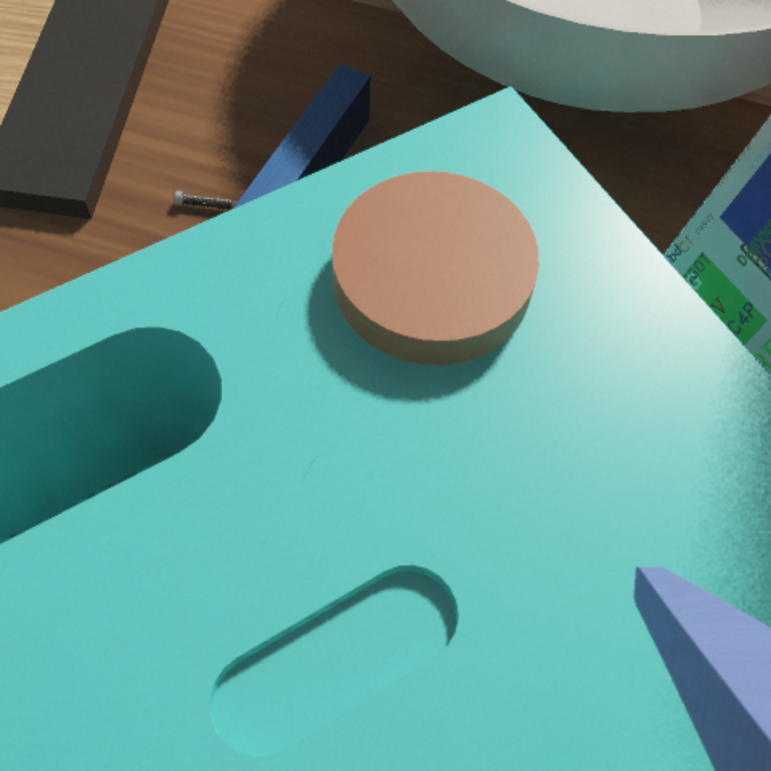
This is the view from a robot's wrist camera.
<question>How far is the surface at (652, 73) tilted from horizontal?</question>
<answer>81 deg</answer>
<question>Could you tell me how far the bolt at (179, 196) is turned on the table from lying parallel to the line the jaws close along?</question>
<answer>7 deg</answer>
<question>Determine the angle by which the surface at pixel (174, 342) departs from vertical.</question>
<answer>0 deg</answer>
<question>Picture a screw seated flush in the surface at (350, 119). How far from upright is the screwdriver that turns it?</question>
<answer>89 deg</answer>
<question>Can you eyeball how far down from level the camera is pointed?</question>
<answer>61 deg</answer>
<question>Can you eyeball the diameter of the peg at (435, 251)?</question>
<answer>4 cm</answer>
